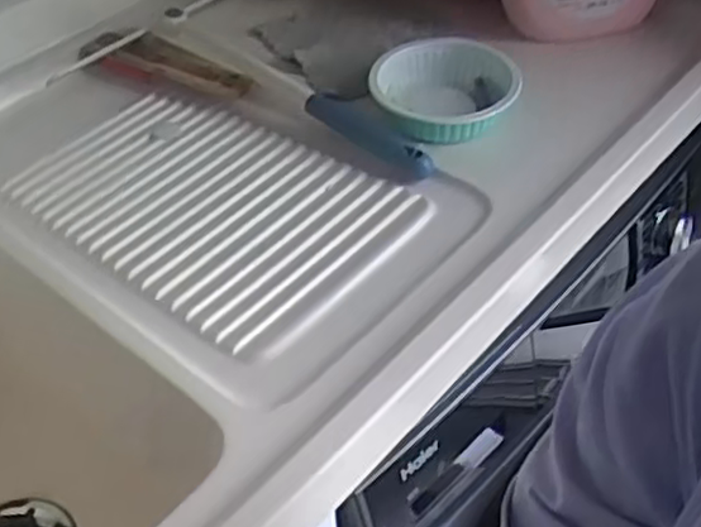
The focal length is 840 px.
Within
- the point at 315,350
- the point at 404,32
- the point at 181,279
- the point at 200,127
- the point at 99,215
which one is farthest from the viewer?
the point at 404,32

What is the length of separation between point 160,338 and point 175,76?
0.352m

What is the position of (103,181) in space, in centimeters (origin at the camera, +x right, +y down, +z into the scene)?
(-23.6, -7.9, 79.2)

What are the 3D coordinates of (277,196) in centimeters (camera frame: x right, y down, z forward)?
(-6.4, -5.9, 73.5)

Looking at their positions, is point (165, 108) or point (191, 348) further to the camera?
point (165, 108)

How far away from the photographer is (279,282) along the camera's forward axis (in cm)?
66.4

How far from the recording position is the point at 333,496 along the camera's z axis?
1.760ft

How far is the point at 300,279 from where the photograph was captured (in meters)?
0.661

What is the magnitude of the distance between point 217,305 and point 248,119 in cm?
25.5

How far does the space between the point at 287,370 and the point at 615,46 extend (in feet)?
1.737

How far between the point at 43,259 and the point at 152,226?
99 mm

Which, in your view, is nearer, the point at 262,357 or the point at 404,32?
the point at 262,357

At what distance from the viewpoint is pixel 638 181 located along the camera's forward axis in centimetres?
75.8

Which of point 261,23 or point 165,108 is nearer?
point 165,108

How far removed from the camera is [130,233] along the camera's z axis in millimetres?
715

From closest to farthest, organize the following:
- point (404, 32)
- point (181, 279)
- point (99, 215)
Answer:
1. point (181, 279)
2. point (99, 215)
3. point (404, 32)

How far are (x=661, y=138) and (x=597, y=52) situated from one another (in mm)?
133

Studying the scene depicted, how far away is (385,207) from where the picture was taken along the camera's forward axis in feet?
2.351

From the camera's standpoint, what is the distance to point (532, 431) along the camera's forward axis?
78.6 centimetres

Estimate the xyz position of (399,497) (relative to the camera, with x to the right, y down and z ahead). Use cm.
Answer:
(3.7, 18.0, 65.0)

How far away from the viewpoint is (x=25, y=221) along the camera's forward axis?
72.5 cm

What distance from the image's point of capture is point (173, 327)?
24.52 inches

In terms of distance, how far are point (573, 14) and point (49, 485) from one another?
0.714 m
